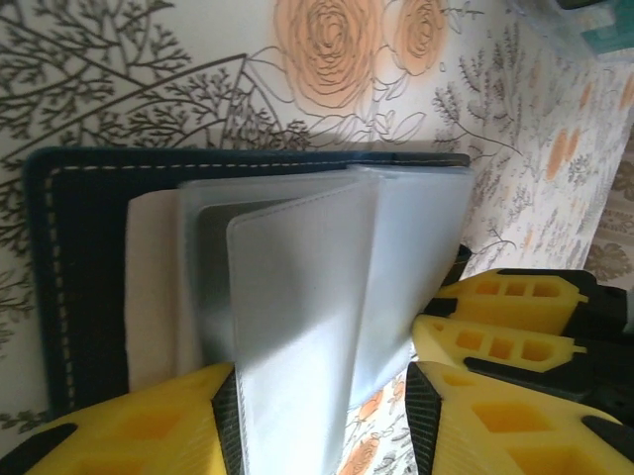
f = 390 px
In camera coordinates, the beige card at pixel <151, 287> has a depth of 7.7 cm.
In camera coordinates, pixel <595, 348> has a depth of 13.1 cm.
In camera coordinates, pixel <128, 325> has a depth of 7.8 cm.
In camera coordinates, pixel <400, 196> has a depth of 12.5 cm.
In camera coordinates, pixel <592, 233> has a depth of 55.9 cm.
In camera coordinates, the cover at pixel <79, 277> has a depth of 7.0 cm.
